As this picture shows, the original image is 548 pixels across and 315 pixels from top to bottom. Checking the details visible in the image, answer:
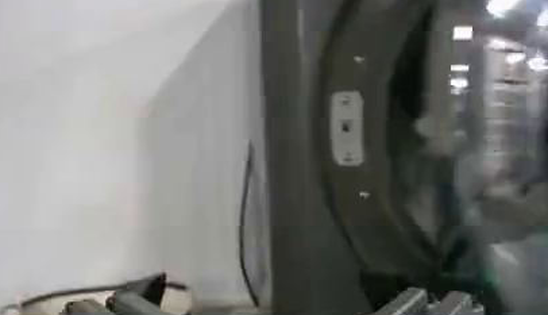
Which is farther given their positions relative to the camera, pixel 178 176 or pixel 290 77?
pixel 178 176

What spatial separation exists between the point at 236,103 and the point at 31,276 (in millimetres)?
929

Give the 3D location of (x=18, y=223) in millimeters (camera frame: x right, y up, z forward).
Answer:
(-883, -227, 1471)

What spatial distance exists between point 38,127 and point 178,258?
0.66 m

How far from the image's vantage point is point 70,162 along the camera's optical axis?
1490mm

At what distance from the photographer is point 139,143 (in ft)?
4.96

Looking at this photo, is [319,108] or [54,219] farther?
[54,219]

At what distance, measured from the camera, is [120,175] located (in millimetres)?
1502

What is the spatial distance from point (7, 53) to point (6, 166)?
388 millimetres

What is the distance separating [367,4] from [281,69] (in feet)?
0.43

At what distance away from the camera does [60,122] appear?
1.49m

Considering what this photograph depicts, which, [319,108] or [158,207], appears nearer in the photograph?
[319,108]

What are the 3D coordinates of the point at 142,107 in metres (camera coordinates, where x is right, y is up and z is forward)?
(-0.454, 0.171, 1.514)

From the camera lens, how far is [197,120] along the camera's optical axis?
152.8 cm

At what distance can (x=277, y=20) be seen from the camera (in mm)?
586

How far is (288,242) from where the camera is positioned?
0.59 metres

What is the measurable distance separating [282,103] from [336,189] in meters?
0.13

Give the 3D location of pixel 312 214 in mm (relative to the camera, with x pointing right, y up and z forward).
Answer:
(49, -74, 580)

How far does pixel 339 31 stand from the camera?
22.37 inches

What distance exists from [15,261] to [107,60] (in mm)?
764

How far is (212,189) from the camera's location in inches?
59.98
